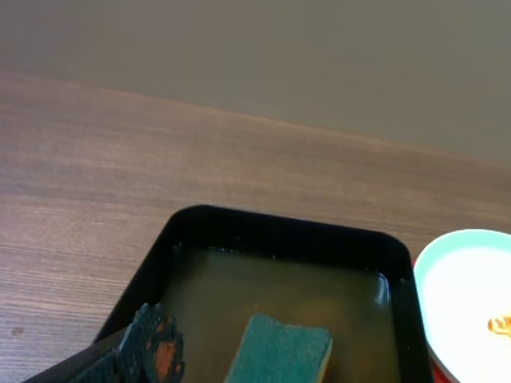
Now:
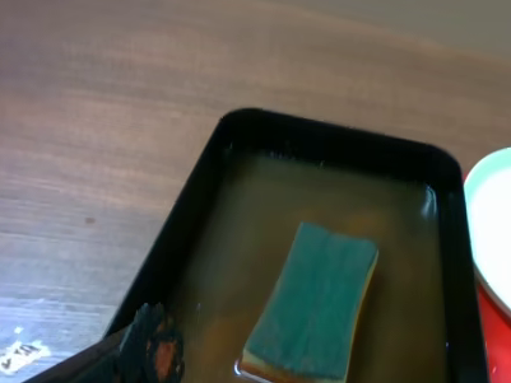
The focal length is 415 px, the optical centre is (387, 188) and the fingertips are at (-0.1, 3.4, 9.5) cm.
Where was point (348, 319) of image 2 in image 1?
out of view
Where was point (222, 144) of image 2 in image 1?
[171, 242]
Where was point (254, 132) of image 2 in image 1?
[204, 229]
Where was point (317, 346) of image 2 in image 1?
out of view
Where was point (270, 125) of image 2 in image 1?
[220, 221]
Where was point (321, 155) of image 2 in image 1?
[273, 249]
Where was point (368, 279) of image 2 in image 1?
[323, 369]
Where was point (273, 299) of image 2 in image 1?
out of view
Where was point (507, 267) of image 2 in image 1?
[463, 348]
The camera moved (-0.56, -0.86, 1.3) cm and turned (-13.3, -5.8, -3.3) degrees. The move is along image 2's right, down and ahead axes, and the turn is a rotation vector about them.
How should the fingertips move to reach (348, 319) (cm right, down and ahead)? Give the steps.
In image 1: out of view, so can't triangulate
Depth by eye: about 22.4 cm
Right of the camera = (x - centre x) * depth / focal length = (348 - 387) * 22.4 / 415 = -2.1 cm
Down from the camera = (y - centre y) * depth / focal length = (319 - 188) * 22.4 / 415 = 7.1 cm
Offset = (right, down, depth) - fingertips = (-2.1, 7.1, 22.4) - (-0.1, 3.4, 9.5) = (-2.0, 3.7, 12.9) cm
Would the fingertips close on that exact spot? no
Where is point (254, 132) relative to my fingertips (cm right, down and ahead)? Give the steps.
In image 1: (204, 229)
Lens distortion: small
Without the rotation = (204, 229) rotated by (13.3, 5.8, 3.3) degrees = (252, 123)
Disparity in y = 123 - 132 = -9 px, too small to triangulate
Depth by eye: about 32.5 cm
Right of the camera = (x - centre x) * depth / focal length = (254 - 387) * 32.5 / 415 = -10.4 cm
Down from the camera = (y - centre y) * depth / focal length = (132 - 188) * 32.5 / 415 = -4.4 cm
Offset = (right, down, depth) - fingertips = (-10.4, -4.4, 32.5) - (-0.1, 3.4, 9.5) = (-10.3, -7.8, 23.0) cm
Would the fingertips close on that exact spot? no
